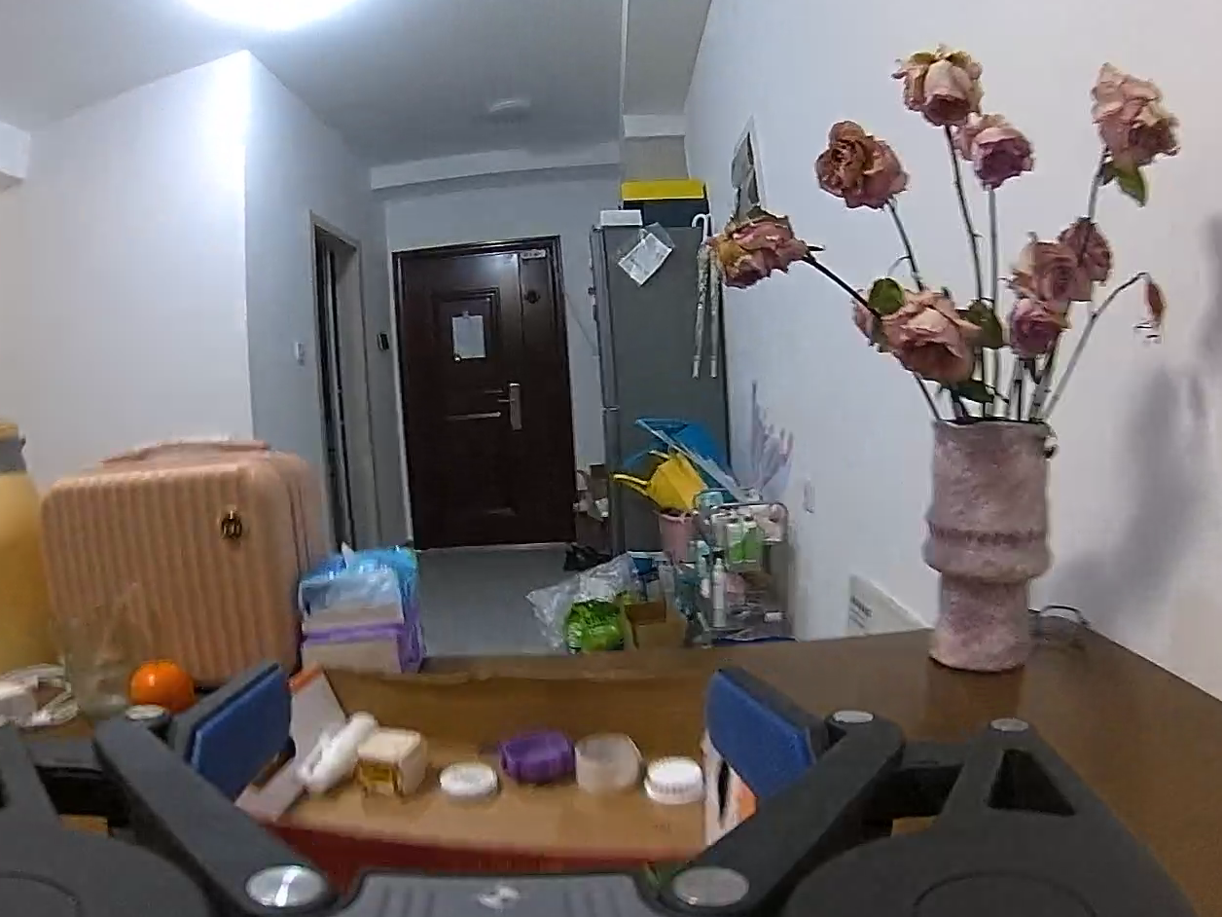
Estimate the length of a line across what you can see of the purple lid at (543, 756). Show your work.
True span ≈ 5.2 cm
Opposite edges: (501, 762), (573, 753)
Span in the image = √((573 - 501)² + (762 - 753)²) = 73 px
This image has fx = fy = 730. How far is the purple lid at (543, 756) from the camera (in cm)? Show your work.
Distance from the camera = focal length · true span / span in the image = 730 · 5.2 / 73 = 52.0 cm
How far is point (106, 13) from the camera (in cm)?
206.8
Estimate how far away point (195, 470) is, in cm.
66.3
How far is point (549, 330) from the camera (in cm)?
487.6
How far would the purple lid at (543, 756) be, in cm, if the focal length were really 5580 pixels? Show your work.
Distance from the camera = focal length · true span / span in the image = 5580 · 5.2 / 73 = 397.5 cm
